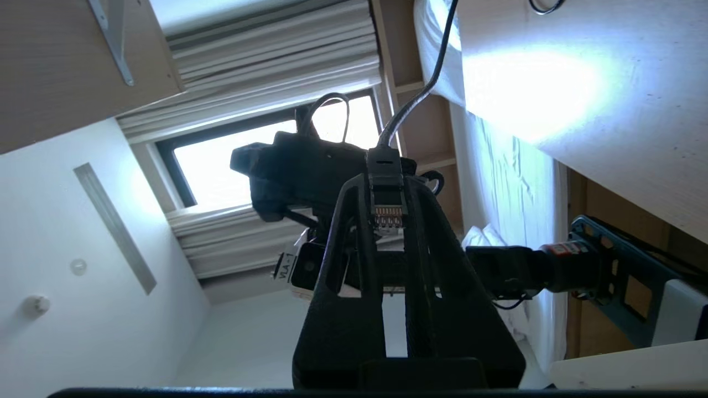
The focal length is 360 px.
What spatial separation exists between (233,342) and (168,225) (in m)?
1.052

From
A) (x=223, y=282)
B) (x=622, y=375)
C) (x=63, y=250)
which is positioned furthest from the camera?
(x=223, y=282)

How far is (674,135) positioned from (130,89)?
0.986m

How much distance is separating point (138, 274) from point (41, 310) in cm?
71.6

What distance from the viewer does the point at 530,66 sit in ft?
2.305

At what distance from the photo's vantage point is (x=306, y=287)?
0.291m

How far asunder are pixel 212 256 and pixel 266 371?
1.125 metres

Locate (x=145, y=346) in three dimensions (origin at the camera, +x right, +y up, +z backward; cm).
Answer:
(-135.9, -93.8, -227.9)

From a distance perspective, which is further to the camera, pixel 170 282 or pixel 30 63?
pixel 170 282

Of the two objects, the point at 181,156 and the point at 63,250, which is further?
the point at 181,156

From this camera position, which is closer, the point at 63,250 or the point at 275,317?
the point at 63,250

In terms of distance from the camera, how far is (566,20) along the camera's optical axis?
552mm

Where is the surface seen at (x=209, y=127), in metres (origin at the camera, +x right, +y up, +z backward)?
(-1.152, 0.563, -2.796)

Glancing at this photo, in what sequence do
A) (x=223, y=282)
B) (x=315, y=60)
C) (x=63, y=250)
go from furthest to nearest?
(x=223, y=282), (x=315, y=60), (x=63, y=250)

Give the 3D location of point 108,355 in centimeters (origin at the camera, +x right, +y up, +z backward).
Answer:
(-138.3, -86.3, -197.6)

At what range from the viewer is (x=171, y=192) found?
2.837 metres

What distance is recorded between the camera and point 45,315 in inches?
65.52

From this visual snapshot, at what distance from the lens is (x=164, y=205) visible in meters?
2.851

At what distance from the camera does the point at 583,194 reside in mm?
1127

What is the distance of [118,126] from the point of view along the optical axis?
8.263 feet

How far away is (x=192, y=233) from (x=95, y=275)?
1.005 metres

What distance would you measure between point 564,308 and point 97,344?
2320 millimetres

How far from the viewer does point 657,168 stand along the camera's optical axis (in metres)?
0.444
